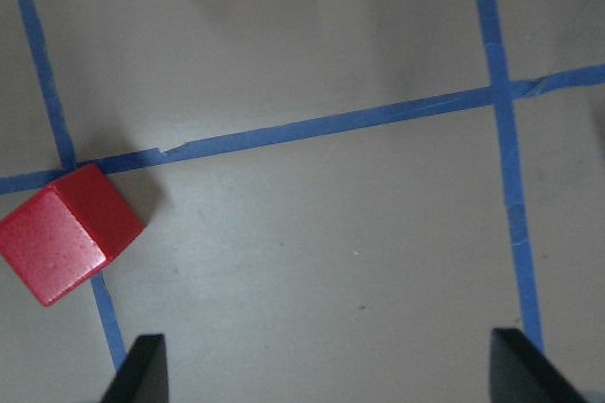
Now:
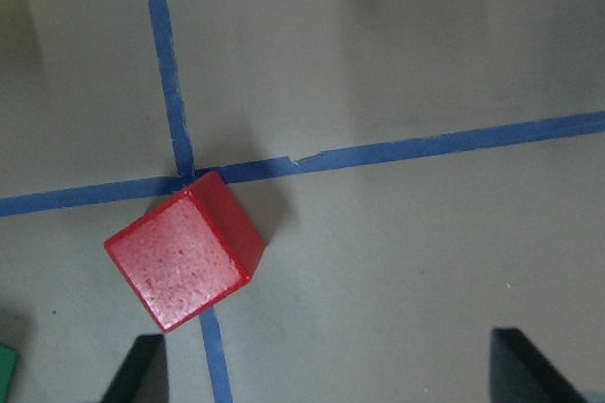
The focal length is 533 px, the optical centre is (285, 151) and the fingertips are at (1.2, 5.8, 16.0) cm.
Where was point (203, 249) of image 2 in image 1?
[69, 235]
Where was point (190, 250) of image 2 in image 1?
[59, 236]
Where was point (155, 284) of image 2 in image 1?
[33, 266]
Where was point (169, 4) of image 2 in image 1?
[39, 15]
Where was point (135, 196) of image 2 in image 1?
[27, 188]
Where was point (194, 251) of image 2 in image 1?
[62, 237]
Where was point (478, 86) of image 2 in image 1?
[316, 80]
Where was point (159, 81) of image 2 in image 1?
[38, 85]
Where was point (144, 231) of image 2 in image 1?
[20, 221]
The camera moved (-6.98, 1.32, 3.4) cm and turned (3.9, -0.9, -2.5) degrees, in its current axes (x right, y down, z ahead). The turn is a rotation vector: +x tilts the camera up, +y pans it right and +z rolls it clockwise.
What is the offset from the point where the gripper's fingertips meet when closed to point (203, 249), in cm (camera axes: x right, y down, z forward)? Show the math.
Same point in image 1: (69, 235)
Lens distortion: small
With the camera's turn undone = (69, 235) rotated by (-3.9, 0.9, 2.5) degrees = (72, 263)
Disparity in x = 72 − 203 = -131 px
Pixels from centre = 72 − 285 = -213 px
Depth = (focal length × move right − pixels from centre × move ahead) / disparity = (533 × (-6.98) − (-213) × 3.4) / (-131) = (-3720.34 − (-724.2)) / (-131) = -2996.14 / (-131) = 22.9 cm
Right of the camera = (x − centre x) × depth / focal length = (203 − 285) × 22.9 / 533 = -3.5 cm
Down from the camera = (y − centre y) × depth / focal length = (249 − 151) × 22.9 / 533 = 4.2 cm
Offset = (right, down, depth) − fingertips = (-3.5, 4.2, 22.9) − (1.2, 5.8, 16.0) = (-4.7, -1.6, 6.9) cm
Between the fingers? no
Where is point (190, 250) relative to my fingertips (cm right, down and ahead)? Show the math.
Same point in image 1: (59, 236)
Lens distortion: small
With the camera's turn undone = (59, 236) rotated by (-3.9, 0.9, 2.5) degrees = (62, 263)
Disparity in x = 62 − 190 = -128 px
Pixels from centre = 62 − 285 = -223 px
Depth = (focal length × move right − pixels from centre × move ahead) / disparity = (533 × (-6.98) − (-223) × 3.4) / (-128) = (-3720.34 − (-758.2)) / (-128) = -2962.14 / (-128) = 23.1 cm
Right of the camera = (x − centre x) × depth / focal length = (190 − 285) × 23.1 / 533 = -4.1 cm
Down from the camera = (y − centre y) × depth / focal length = (250 − 151) × 23.1 / 533 = 4.3 cm
Offset = (right, down, depth) − fingertips = (-4.1, 4.3, 23.1) − (1.2, 5.8, 16.0) = (-5.3, -1.5, 7.1) cm
Between the fingers? no
